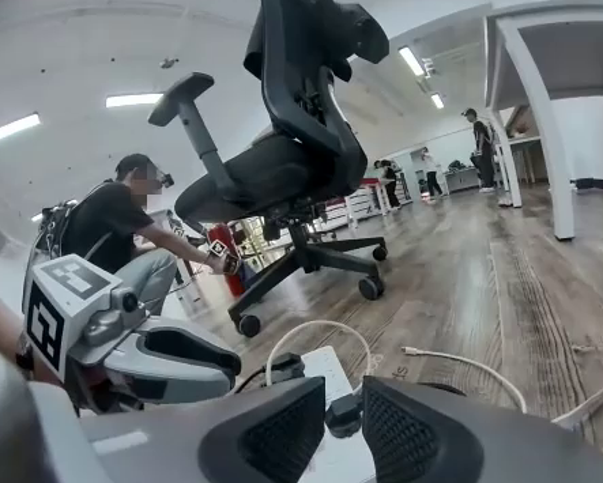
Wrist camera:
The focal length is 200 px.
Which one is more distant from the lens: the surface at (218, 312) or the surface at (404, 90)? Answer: the surface at (404, 90)
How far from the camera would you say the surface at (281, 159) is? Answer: 48.4cm
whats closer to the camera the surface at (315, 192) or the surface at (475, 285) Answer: the surface at (475, 285)
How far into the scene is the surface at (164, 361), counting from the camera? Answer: 13.4cm
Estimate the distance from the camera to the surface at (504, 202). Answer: 110.5cm
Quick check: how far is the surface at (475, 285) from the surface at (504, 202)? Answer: 143.0cm
